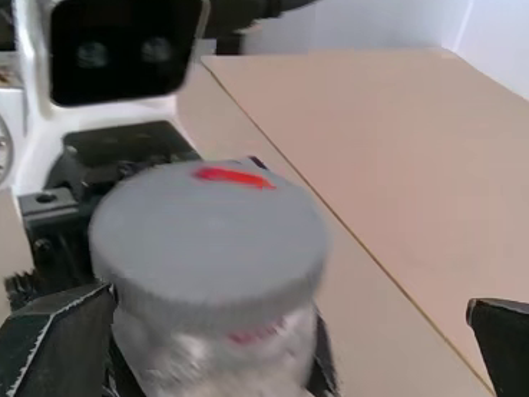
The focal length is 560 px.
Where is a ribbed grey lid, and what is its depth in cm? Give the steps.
Position in the image: (210, 247)
Edges: (91, 247), (327, 247)
Apparent size = 327 − 91 = 236 px
Actual size ≈ 4.8 cm
Distance = focal length × actual size ÷ apparent size = 560 × 4.8 ÷ 236 = 11.4 cm
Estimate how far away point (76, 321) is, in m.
0.081
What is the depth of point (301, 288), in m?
0.109
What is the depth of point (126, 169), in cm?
15.5
